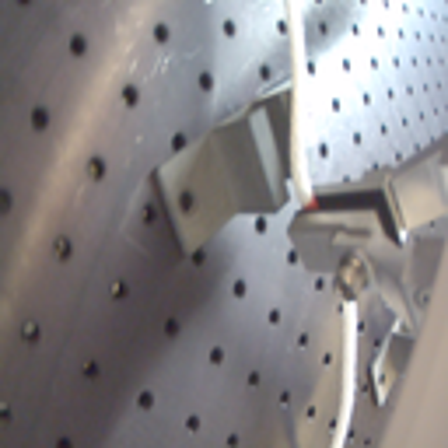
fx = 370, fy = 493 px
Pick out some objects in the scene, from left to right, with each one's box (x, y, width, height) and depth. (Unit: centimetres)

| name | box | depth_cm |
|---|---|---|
| metal bracket | [158, 94, 129, 162] | 13.9 |
| metal bracket | [368, 318, 45, 88] | 23.1 |

